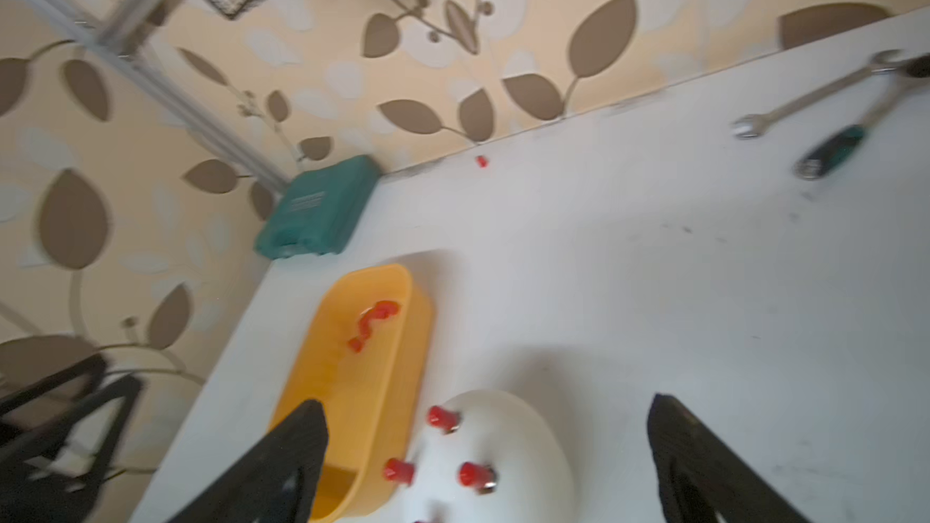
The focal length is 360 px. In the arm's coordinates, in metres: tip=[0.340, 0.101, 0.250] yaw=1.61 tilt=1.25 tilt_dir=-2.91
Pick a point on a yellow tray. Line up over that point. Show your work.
Yellow tray: pixel (365, 385)
Spot straight below the gripper: (651, 514)
Offset right in the picture ≈ -0.310 m
Offset up in the picture ≈ 0.131 m
Picture right, in the arm's axes = (cos(yaw), sin(yaw)) = (cos(1.61), sin(1.61)) = (-0.039, 0.999)
Picture up, in the arm's axes = (-sin(yaw), cos(yaw)) = (-0.999, -0.039)
Move = offset right × picture right + offset up × picture up = -0.310 × (-0.039, 0.999) + 0.131 × (-0.999, -0.039) = (-0.119, -0.315) m
Goal = tip + move = (0.340, 0.101) + (-0.119, -0.315) = (0.221, -0.214) m
Length of the move = √((-0.119)² + (-0.315)²) = 0.337 m
Lined up before moving (within 0.02 m)? 0.337 ≥ 0.02, so no
